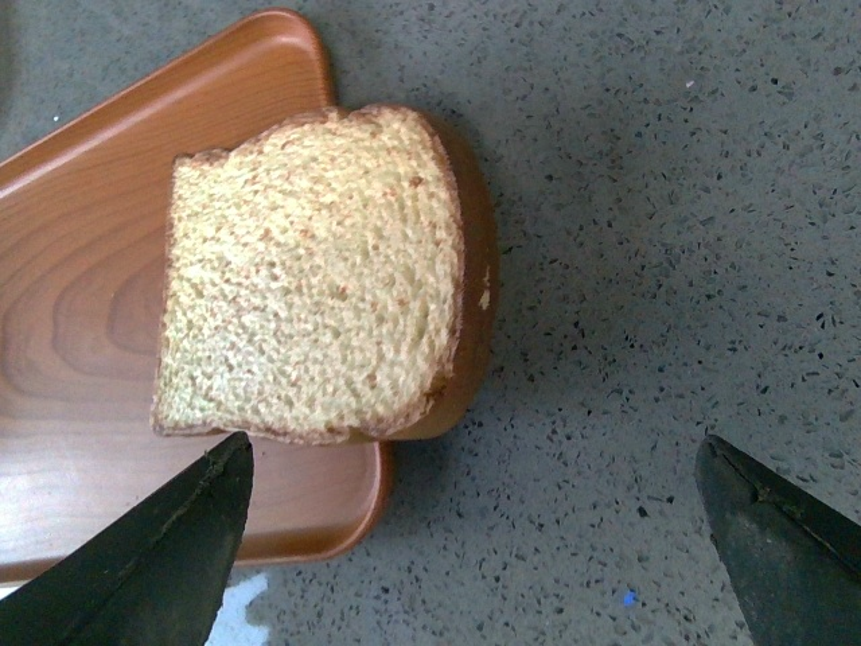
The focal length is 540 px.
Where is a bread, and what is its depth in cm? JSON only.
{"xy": [330, 292], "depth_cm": 16.7}
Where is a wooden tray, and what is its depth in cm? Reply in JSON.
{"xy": [85, 191], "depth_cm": 27.4}
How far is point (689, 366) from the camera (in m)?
0.16
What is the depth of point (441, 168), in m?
0.15
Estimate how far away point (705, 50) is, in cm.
16.6
